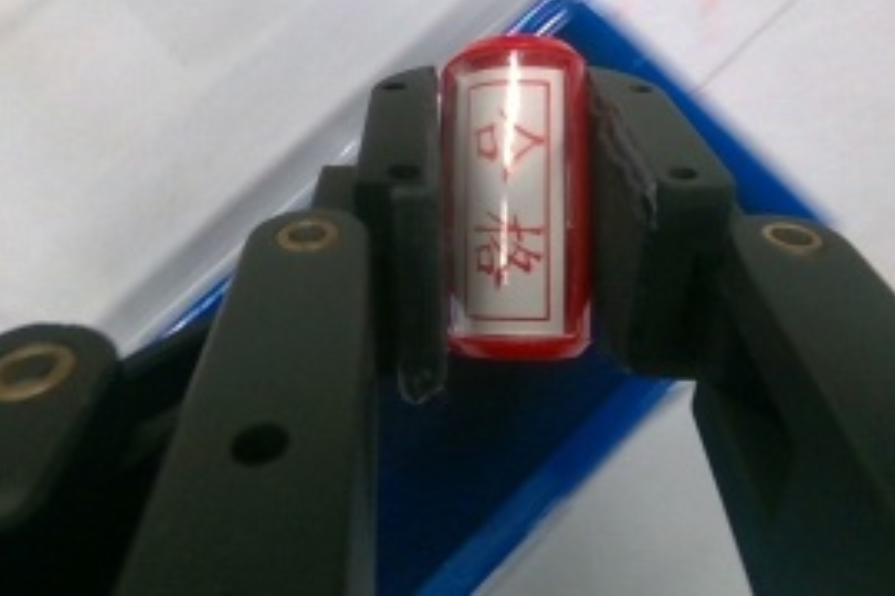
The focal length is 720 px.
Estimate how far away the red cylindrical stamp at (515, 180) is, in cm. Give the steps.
Physical size: about 4.4 cm
Edges: (515, 38), (515, 355)
Size in pixels = 355 - 38 = 317 px
Depth = focal length * physical size / size in pixels = 720 * 4.4 / 317 = 10.0 cm
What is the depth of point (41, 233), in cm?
17.3
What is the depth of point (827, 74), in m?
0.18
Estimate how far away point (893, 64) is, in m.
0.18
